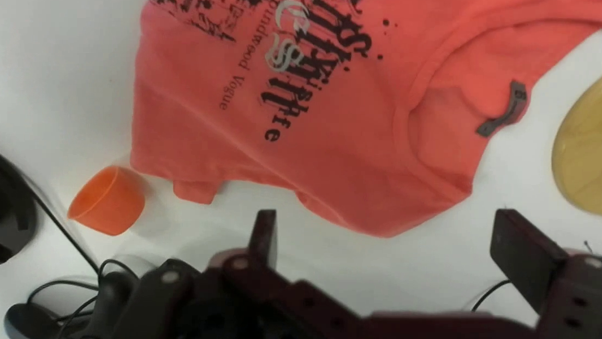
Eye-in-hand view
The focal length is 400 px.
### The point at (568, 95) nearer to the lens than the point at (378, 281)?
yes

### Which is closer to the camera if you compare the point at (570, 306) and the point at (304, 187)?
the point at (570, 306)

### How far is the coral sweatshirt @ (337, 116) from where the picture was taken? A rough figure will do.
33 centimeters

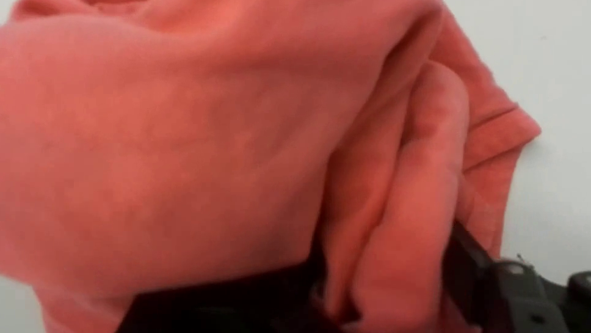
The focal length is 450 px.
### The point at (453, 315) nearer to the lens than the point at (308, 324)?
no

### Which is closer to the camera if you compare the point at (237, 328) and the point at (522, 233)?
the point at (237, 328)

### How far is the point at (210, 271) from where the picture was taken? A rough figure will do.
10 centimeters

